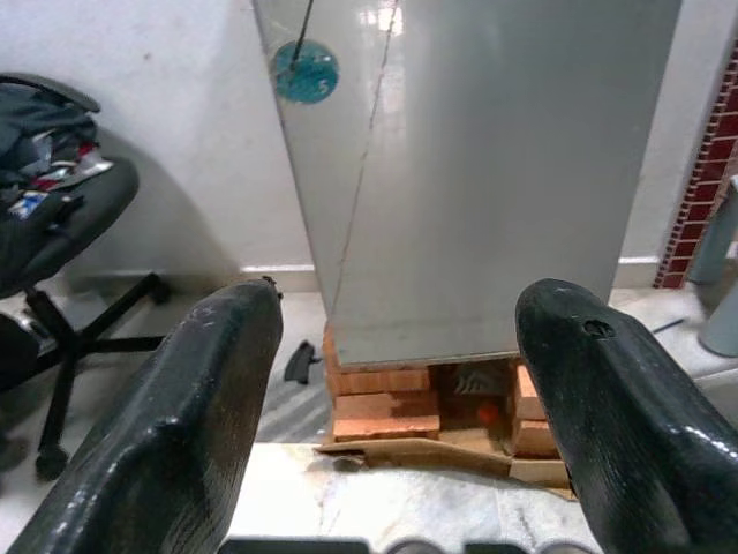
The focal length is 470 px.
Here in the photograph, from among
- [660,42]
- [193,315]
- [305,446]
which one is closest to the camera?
[193,315]

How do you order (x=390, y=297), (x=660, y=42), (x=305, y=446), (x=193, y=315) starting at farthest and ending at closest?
1. (x=305, y=446)
2. (x=390, y=297)
3. (x=660, y=42)
4. (x=193, y=315)

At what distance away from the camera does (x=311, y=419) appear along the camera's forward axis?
1.009 metres

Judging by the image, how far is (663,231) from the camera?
108.5 centimetres

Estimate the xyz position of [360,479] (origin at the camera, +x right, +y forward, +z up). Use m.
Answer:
(-0.021, 0.887, -0.386)

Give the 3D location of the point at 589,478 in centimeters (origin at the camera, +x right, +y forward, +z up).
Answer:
(3.4, 7.2, -3.1)

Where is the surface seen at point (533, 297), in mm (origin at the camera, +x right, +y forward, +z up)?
(32, 94, -4)

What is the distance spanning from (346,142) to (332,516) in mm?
657

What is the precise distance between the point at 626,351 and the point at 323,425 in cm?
98.3

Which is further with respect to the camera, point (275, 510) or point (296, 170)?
point (275, 510)

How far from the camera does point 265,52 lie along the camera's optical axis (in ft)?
1.697

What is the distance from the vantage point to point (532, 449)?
829 millimetres

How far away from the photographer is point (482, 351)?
79.4 centimetres

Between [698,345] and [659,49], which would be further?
[698,345]

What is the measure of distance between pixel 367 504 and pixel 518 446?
294 mm

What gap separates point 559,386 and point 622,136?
1.963 ft

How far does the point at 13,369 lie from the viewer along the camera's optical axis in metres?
0.884

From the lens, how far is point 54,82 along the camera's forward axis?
104.0 centimetres

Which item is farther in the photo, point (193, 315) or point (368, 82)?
point (368, 82)

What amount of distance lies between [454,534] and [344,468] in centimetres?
23.8

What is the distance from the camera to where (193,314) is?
0.266 ft

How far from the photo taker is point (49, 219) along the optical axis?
86.0 cm

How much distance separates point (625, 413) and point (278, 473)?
3.158ft
